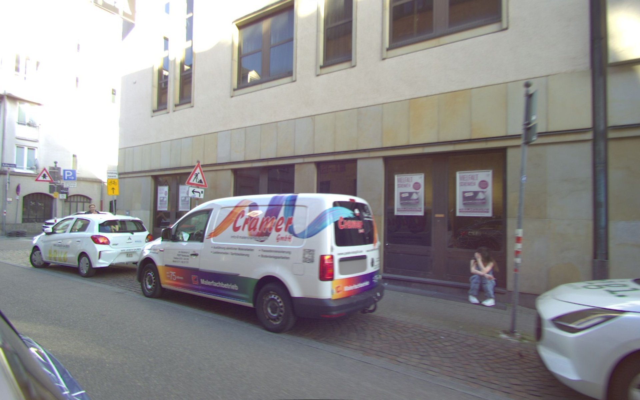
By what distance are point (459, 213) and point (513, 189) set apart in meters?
1.03

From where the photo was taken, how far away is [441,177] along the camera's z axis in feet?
22.1

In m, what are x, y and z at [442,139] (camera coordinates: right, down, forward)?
(2.54, -1.16, 6.64)

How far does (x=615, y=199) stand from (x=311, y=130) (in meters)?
5.99

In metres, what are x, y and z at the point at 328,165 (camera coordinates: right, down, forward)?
(0.33, -0.80, 8.22)

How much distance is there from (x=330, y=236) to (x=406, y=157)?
3865mm

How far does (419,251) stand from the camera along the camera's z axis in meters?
6.95

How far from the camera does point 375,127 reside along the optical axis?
24.4ft

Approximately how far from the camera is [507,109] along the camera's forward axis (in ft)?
19.9

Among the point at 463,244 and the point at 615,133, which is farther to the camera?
the point at 463,244

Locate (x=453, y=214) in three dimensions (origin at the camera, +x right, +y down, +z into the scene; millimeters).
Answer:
(2778, 314, 6678)

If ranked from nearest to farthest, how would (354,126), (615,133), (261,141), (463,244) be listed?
1. (615,133)
2. (463,244)
3. (354,126)
4. (261,141)

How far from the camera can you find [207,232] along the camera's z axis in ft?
16.8

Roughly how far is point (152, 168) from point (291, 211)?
385 inches

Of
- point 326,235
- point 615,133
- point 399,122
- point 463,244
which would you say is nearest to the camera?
point 326,235

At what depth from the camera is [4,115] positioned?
1942 cm

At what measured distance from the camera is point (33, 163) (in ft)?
67.8

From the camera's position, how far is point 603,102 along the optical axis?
5.33 m

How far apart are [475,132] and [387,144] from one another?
1758 millimetres

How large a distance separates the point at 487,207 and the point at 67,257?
961cm

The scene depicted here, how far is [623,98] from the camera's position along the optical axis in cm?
517

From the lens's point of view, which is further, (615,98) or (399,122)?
(399,122)

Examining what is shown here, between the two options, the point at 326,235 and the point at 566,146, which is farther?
the point at 566,146
